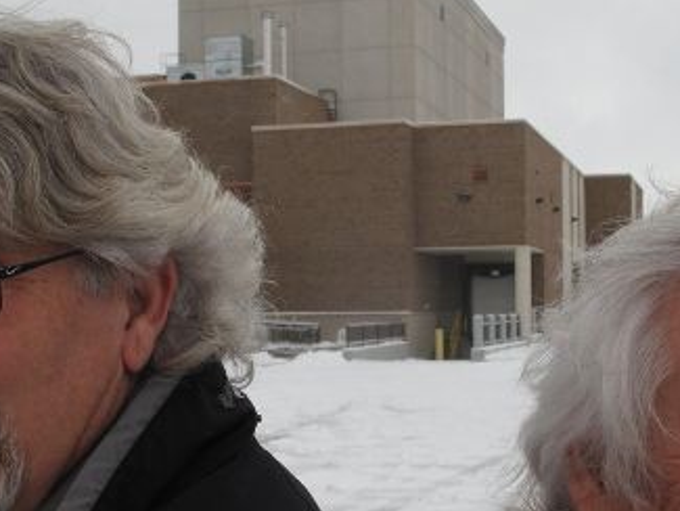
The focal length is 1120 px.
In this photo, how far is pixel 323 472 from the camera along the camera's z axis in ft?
37.1

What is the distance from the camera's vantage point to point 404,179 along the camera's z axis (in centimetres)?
4410

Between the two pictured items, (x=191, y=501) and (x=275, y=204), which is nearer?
(x=191, y=501)

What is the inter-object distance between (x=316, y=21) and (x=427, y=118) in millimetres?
7559

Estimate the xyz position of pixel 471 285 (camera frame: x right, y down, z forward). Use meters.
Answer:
(5.92, 1.36, 49.84)

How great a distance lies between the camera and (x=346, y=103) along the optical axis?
57583 mm

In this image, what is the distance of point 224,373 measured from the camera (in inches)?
73.1

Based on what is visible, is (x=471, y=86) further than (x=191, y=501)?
Yes

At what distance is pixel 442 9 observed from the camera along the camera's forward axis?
202 ft

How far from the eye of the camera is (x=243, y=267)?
208 centimetres

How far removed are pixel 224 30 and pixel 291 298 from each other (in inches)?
845

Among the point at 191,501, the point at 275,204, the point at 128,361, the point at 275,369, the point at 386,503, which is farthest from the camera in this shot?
the point at 275,204

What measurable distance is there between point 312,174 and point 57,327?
4320cm

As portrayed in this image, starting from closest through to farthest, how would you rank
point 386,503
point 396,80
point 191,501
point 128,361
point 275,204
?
point 191,501
point 128,361
point 386,503
point 275,204
point 396,80

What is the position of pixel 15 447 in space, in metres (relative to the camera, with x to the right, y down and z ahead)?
(-0.49, 0.29, 1.72)

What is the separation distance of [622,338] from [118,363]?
31.2 inches

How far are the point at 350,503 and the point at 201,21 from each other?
179 feet

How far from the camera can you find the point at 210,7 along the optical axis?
61.6 meters

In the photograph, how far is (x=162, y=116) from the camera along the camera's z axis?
7.37ft

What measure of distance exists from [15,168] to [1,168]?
2 centimetres

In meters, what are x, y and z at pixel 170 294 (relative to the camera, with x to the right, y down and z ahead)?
(-0.28, 0.07, 1.90)

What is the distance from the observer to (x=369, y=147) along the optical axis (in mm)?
44310

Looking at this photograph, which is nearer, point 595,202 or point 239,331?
point 239,331
